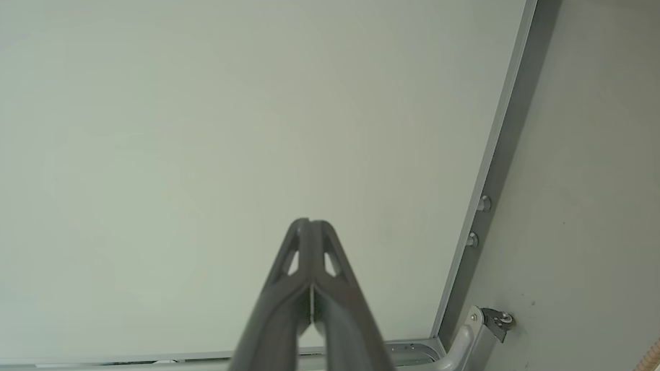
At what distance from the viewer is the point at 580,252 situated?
603 mm

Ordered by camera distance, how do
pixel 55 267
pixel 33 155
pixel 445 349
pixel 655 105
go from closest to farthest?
pixel 655 105
pixel 33 155
pixel 55 267
pixel 445 349

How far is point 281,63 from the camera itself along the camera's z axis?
23.43 inches

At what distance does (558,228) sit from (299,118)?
0.50m

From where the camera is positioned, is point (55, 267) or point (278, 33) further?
point (55, 267)

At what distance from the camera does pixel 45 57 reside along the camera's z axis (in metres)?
0.52

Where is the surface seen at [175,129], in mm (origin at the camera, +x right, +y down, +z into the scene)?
(-270, -98, 605)

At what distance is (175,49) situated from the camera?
1.814 ft

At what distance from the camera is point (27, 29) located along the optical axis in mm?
496

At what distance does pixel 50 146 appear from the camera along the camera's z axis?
1.873 ft

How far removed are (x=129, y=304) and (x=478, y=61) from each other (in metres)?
0.86

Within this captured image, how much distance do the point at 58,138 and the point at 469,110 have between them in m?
0.74

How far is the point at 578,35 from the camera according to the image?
0.61 m

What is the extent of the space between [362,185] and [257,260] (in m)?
0.28

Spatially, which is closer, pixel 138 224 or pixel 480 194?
pixel 138 224

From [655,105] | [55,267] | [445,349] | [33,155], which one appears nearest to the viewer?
[655,105]

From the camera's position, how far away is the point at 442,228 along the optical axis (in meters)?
0.81

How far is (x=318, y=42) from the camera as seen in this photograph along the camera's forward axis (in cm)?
59.0

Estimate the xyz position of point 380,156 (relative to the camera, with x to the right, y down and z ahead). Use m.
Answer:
(0.097, -0.054, 0.701)

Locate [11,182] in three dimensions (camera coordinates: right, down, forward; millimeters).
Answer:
(-578, -6, 583)

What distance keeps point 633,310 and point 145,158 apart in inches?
31.48

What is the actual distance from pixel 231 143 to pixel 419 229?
0.44 metres

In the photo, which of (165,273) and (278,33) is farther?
(165,273)
